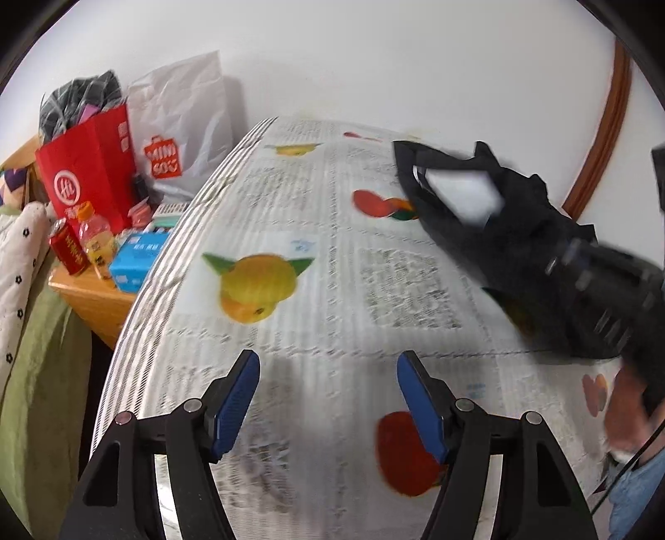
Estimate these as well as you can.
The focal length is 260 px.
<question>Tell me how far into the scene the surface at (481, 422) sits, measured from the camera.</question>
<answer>6.2 centimetres</answer>
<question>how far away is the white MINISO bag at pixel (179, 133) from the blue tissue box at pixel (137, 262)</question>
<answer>25.7 centimetres</answer>
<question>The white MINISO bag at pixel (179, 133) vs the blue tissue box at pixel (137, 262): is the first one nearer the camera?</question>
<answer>No</answer>
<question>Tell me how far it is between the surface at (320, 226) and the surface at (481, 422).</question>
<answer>19.4 centimetres</answer>
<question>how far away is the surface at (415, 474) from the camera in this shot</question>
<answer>10.4 centimetres</answer>
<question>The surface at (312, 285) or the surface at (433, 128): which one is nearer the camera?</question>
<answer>The surface at (312, 285)</answer>
